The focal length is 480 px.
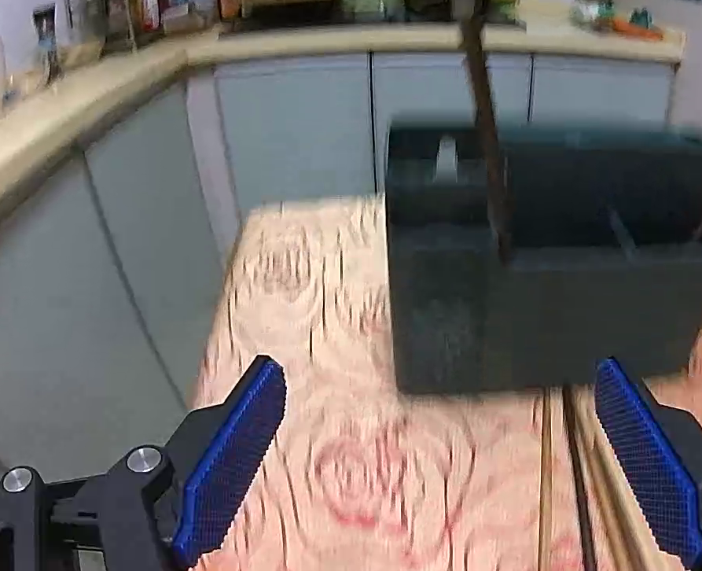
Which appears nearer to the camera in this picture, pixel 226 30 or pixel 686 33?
pixel 686 33

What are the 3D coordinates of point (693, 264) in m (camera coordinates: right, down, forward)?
(0.192, -0.008, 0.224)

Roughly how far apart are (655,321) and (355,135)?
0.933m

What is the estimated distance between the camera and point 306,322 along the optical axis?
387 millimetres

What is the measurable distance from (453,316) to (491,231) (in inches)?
2.24

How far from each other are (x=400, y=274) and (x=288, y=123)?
0.928 metres

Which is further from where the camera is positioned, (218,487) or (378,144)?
(378,144)

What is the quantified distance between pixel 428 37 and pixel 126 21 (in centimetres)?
77.7

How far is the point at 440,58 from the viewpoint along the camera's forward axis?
37.87 inches

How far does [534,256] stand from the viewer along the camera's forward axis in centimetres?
23.8

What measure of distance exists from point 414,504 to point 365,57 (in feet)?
3.119

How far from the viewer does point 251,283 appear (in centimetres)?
43.5

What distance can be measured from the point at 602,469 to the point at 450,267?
15.5cm

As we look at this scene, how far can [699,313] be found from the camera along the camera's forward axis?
9.77 inches

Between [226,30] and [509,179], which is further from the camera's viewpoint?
[226,30]

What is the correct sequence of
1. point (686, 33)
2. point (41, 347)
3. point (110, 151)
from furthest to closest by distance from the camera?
point (686, 33)
point (110, 151)
point (41, 347)

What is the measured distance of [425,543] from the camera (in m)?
0.233

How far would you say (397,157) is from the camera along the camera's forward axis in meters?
0.276

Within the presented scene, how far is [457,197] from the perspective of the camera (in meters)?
0.219

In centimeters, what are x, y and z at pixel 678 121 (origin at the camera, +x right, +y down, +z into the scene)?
(79.0, -39.4, 93.8)

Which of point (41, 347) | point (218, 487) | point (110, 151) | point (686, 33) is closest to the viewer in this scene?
point (218, 487)

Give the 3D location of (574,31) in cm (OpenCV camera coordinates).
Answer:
(52.5, -61.6, 96.5)

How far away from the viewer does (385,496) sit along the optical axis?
26.0cm
